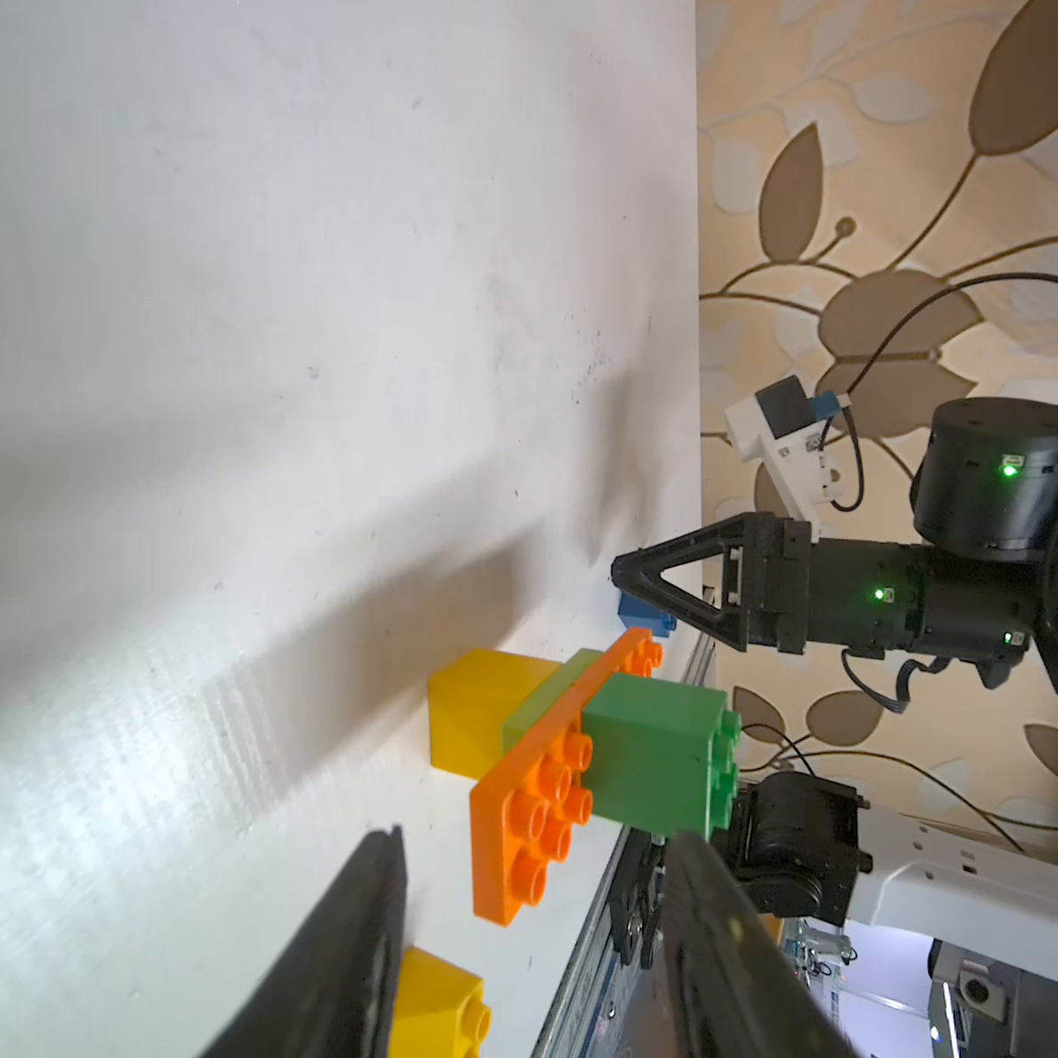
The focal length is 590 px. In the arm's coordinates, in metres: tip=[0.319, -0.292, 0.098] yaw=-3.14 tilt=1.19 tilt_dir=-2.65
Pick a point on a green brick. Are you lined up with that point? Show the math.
Green brick: at (659, 756)
Spot straight below the gripper: (202, 772)
Offset right in the picture ≈ 0.078 m
Offset up in the picture ≈ -0.011 m, after correcting for the viewing angle (in raw pixels, the point is above the landing spot)
Picture right, in the arm's axes = (cos(yaw), sin(yaw)) = (cos(-3.14), sin(-3.14)) = (-1.000, -0.002)
Picture up, in the arm's axes = (-sin(yaw), cos(yaw)) = (0.002, -1.000)
Move = offset right · picture right + offset up · picture up = 0.078 · (-1.000, -0.002) + (-0.011) · (0.002, -1.000) = (-0.078, 0.011) m
Goal = tip + move = (0.319, -0.292) + (-0.078, 0.011) = (0.241, -0.281) m
Length of the move = √((-0.078)² + 0.011²) = 0.079 m
Lined up (within 0.02 m)? 0.079 ≥ 0.02, so no
